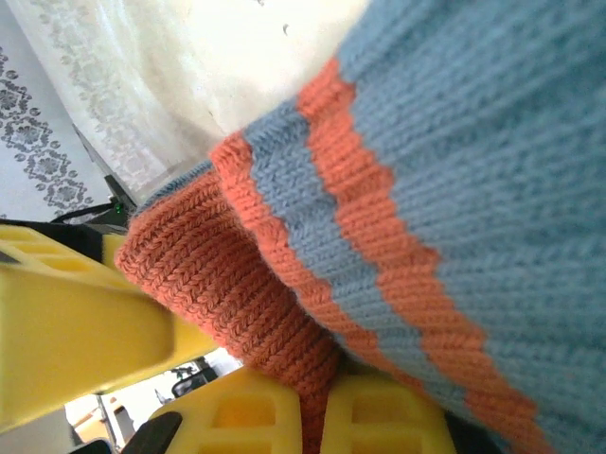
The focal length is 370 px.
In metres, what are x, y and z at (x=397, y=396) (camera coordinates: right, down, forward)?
(0.018, 0.031, 0.069)

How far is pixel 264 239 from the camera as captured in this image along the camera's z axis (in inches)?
2.71

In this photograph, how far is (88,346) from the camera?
81 mm

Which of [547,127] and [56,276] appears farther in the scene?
[56,276]

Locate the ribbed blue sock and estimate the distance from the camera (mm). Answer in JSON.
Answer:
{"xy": [491, 189], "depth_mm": 42}

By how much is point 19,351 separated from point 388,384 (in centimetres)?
7.5

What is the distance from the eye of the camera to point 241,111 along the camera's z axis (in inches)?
3.48

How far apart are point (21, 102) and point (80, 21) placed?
0.485 metres

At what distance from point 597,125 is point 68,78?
409mm

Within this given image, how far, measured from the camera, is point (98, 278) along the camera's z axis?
0.087 metres

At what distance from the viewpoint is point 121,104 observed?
0.204m

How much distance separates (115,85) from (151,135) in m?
0.040

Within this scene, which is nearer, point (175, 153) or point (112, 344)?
point (112, 344)

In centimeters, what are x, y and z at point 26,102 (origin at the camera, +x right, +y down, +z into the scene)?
(-41.3, -19.2, 54.9)

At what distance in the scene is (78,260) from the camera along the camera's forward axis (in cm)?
9.5

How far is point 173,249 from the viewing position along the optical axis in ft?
0.240

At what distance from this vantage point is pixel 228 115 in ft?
0.314

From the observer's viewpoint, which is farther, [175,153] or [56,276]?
[175,153]
